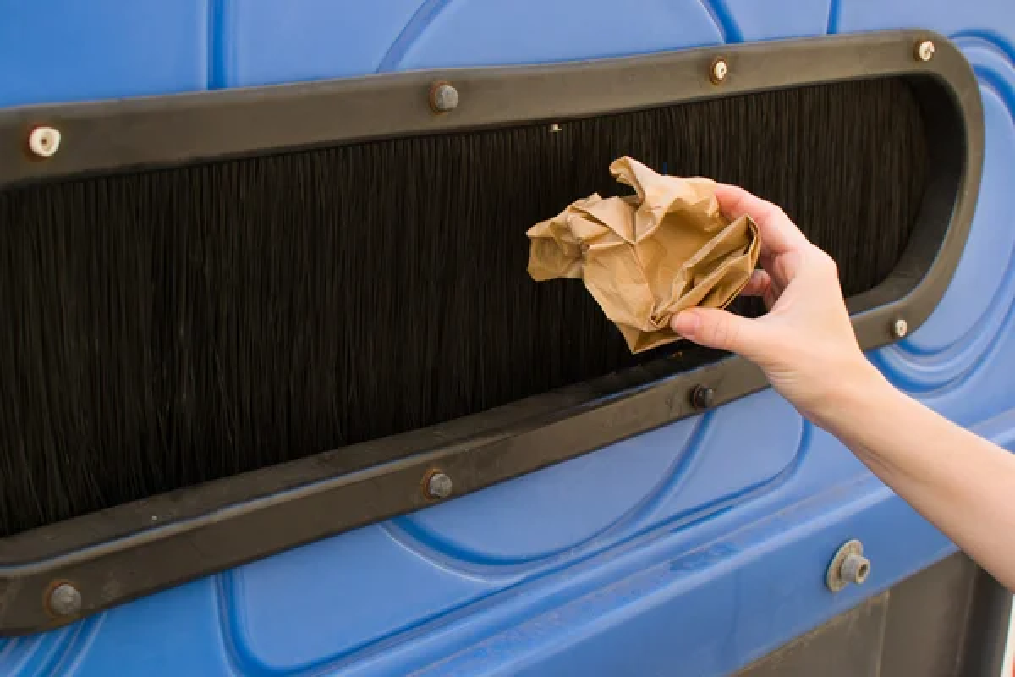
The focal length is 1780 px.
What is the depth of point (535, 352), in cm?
119.9
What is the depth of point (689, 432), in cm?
129.9
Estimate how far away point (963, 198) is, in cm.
141.7
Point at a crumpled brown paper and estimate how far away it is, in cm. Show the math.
Pixel: (648, 251)
Edge pixels: (532, 247), (757, 256)
Size in the image = √((757 - 532)² + (256 - 247)²) = 225 px
True size ≈ 13.5 cm
Distance = focal length × true size / size in the image = 1780 × 13.5 / 225 = 106.8 cm
